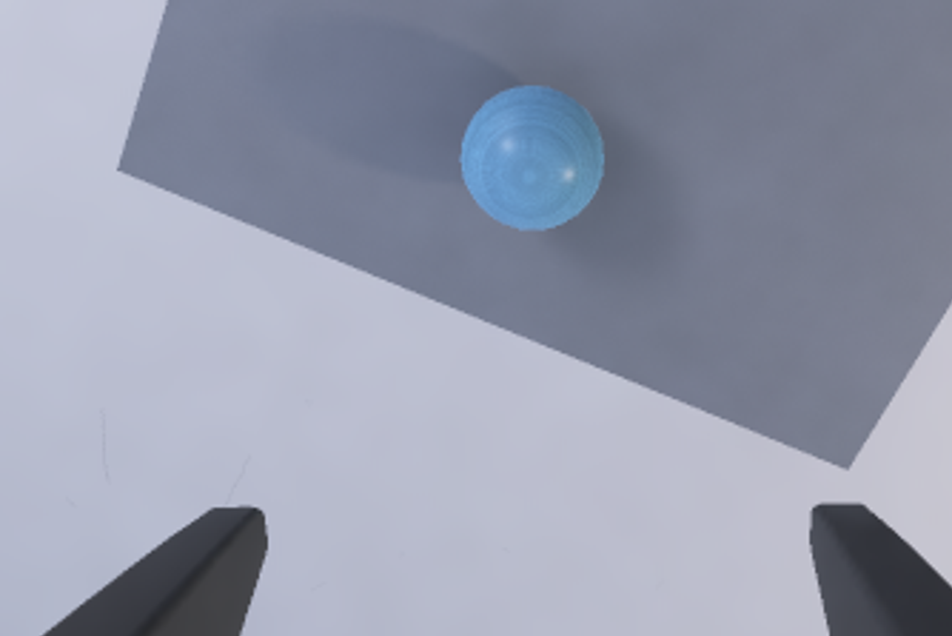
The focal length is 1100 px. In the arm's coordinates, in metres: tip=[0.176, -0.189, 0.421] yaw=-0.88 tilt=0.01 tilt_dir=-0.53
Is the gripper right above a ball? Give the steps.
Ball: at (531, 158)
Where the gripper would land: (570, 69)
Gap right in the image ≈ -0.013 m
Gap up in the image ≈ -0.023 m
Image right, in the arm's axes = (cos(yaw), sin(yaw)) = (cos(-0.88), sin(-0.88)) = (0.637, -0.771)
Image up, in the arm's axes = (-sin(yaw), cos(yaw)) = (0.771, 0.637)
Move = gap right × image right + gap up × image up = -0.013 × (0.637, -0.771) + (-0.023) × (0.771, 0.637) = (-0.026, -0.005) m
Goal = tip + move = (0.176, -0.189) + (-0.026, -0.005) = (0.150, -0.194) m
Distance to move = √((-0.026)² + (-0.005)²) = 0.026 m
Lined up (within 0.02 m)? 0.026 ≥ 0.02, so no
